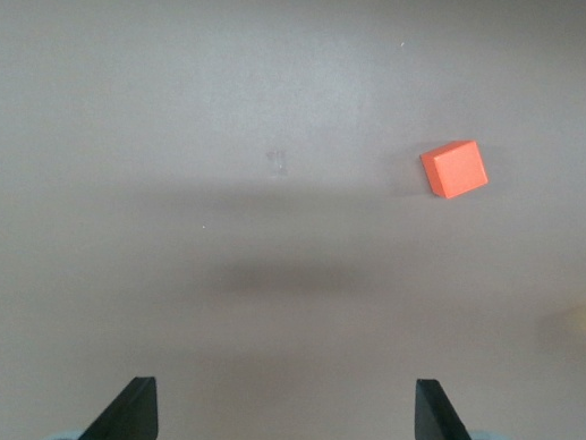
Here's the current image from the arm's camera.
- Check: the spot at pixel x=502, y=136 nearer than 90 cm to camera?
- Yes
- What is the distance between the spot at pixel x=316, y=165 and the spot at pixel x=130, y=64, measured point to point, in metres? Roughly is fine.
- That's roughly 0.23 m.
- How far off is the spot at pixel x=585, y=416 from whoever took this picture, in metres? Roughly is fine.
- Looks like 0.58 m.
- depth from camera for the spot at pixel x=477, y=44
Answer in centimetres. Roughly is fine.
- I'd say 49 cm.
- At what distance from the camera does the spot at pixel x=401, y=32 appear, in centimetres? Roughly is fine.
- It's 49 cm away.
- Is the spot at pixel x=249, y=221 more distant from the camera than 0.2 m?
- Yes
